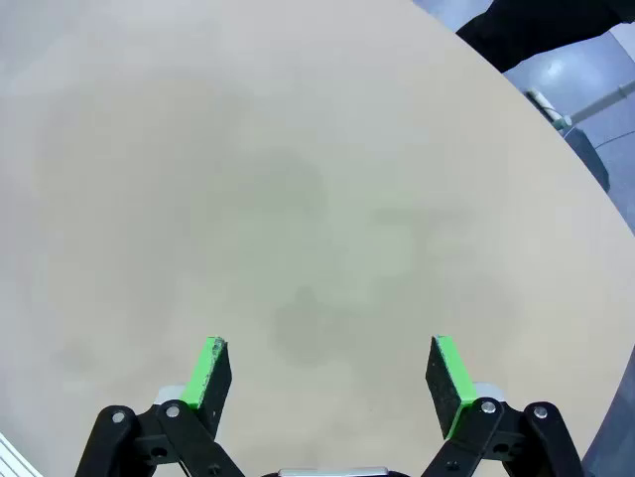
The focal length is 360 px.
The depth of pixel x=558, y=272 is 30.5 centimetres.
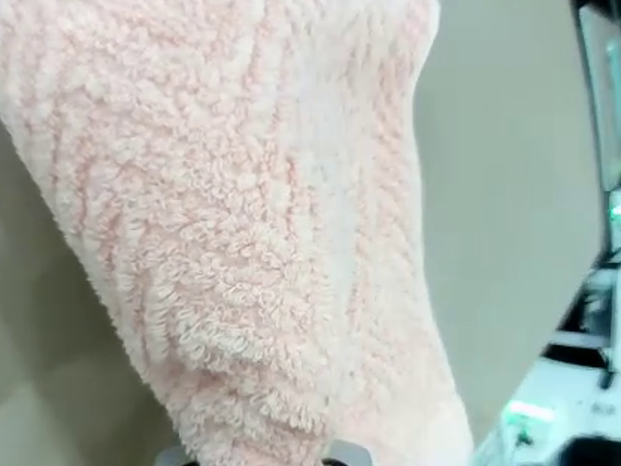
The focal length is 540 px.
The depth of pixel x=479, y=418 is 43.6 centimetres.
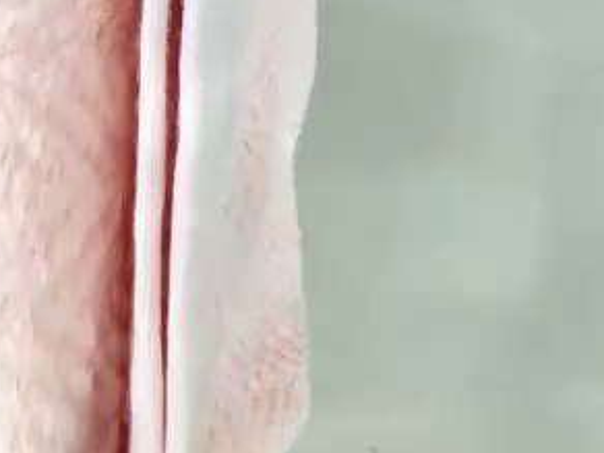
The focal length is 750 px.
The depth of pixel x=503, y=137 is 54.3 centimetres.
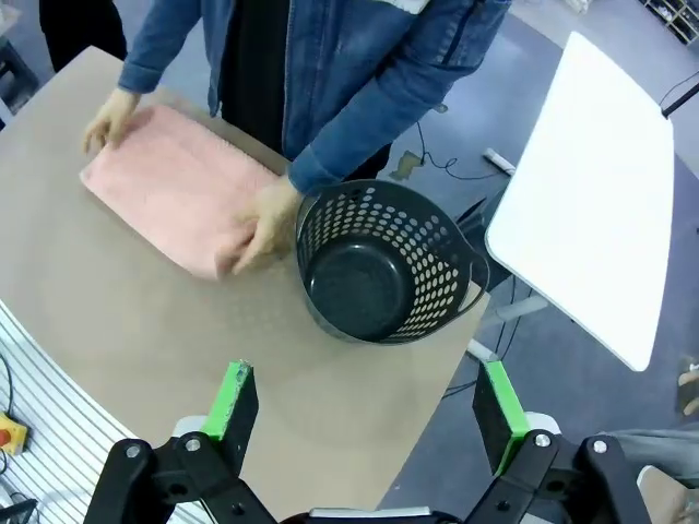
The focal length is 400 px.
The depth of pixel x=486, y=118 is 213.5 centimetres.
